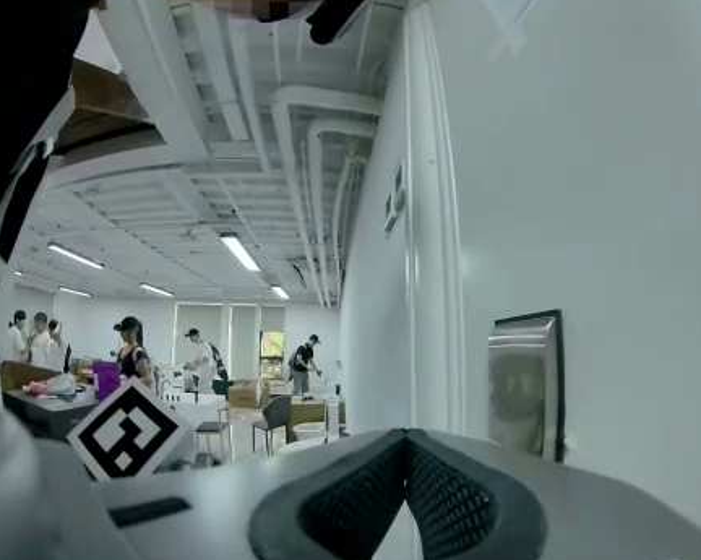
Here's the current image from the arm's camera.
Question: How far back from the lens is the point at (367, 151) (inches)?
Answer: 54.2 in

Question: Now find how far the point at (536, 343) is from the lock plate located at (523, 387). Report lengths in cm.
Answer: 3.4 cm

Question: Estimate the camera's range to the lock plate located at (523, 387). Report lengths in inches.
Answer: 5.1 in

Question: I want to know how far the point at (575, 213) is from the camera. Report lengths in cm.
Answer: 11.2 cm

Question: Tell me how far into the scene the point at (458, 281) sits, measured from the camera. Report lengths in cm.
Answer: 25.6 cm

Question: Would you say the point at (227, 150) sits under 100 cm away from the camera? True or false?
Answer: false

